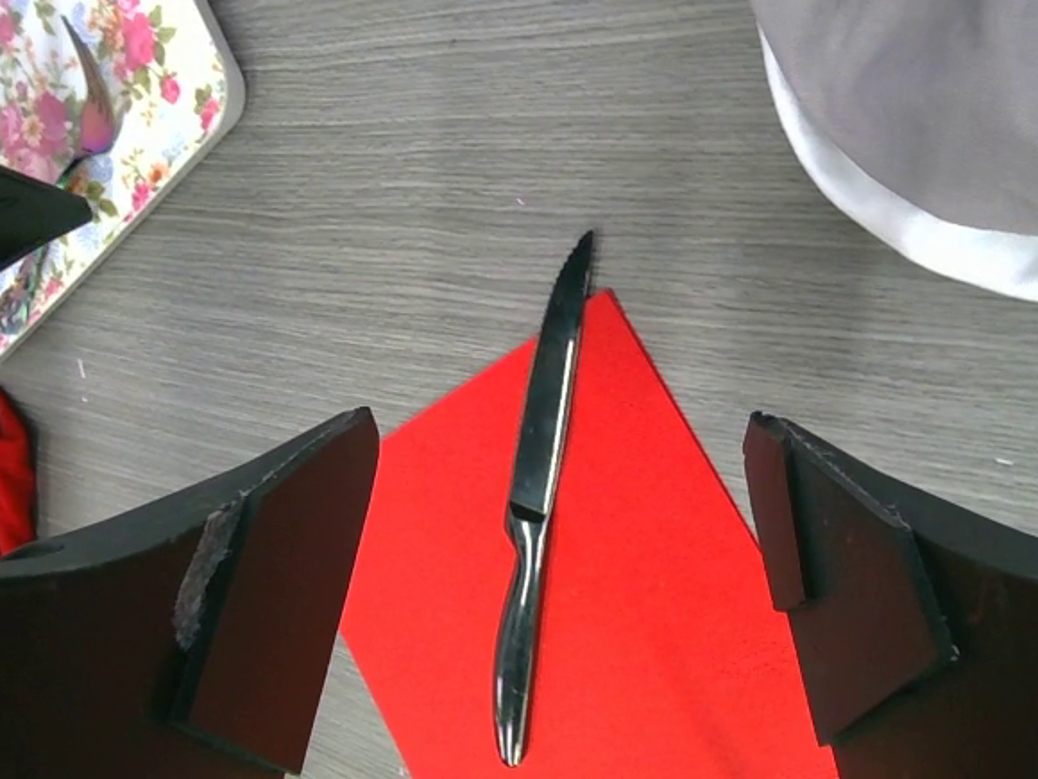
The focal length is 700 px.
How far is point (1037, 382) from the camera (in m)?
0.194
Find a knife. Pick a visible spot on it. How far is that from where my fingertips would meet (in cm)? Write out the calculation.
Where the fingertips would meet: pixel (560, 433), depth ≈ 14.9 cm
Knife: pixel (557, 350), depth ≈ 25.2 cm
Ahead = object depth - fingertip depth = 25.2 - 14.9 = 10.3 cm
Right of the fingertips ≈ -0.3 cm
Down from the fingertips ≈ -1.7 cm
Distance = sqrt(ahead^2 + right^2 + down^2) = sqrt(10.3^2 + (-0.3)^2 + (-1.7)^2) = 10.4 cm
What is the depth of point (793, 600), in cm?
12.3
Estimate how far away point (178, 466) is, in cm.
36.1
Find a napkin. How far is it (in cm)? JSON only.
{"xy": [668, 676], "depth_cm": 25.6}
